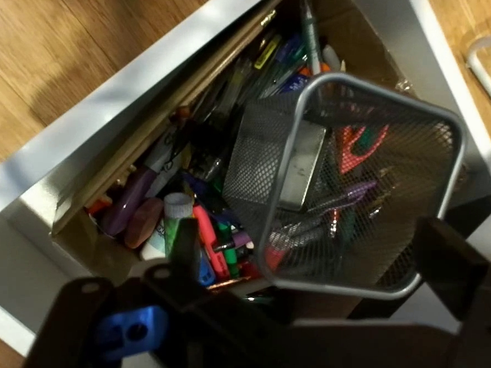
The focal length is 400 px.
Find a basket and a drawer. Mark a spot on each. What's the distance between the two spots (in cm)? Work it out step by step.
Basket: pixel (347, 157), depth ≈ 32.9 cm
Drawer: pixel (5, 244), depth ≈ 27.3 cm
Offset across the image ≈ 25.4 cm
Depth offset = 32.9 - 27.3 = 5.6 cm
Straight-line distance = √(offset across the image² + depth offset²) = √(25.4² + 5.6²) = 26.0 cm
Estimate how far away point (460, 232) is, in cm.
30.0
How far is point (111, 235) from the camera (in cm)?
28.0
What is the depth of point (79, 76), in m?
0.62
